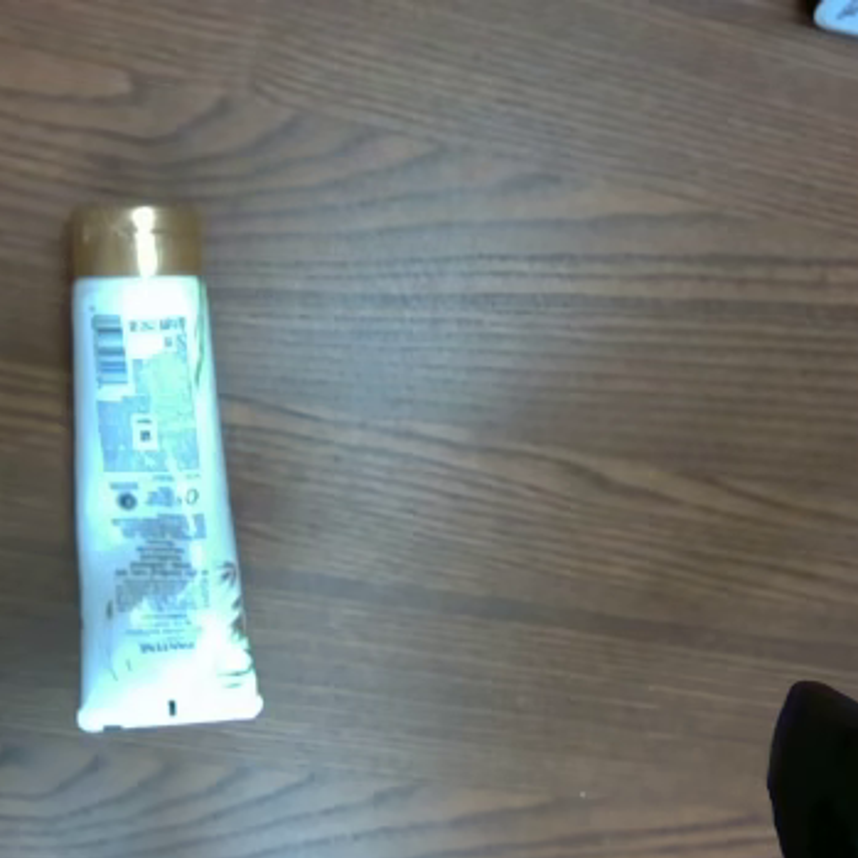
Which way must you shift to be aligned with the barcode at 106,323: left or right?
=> From what I can see, left.
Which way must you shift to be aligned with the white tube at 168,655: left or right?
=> From what I can see, left.
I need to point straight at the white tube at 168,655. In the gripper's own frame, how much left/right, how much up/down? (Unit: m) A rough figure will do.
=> Move the gripper 0.07 m to the left and 0.15 m down.
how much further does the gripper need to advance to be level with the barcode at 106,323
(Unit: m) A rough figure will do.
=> 0.21 m from the fingertips.
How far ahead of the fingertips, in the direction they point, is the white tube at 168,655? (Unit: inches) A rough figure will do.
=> Roughly 7 in ahead of the tips.
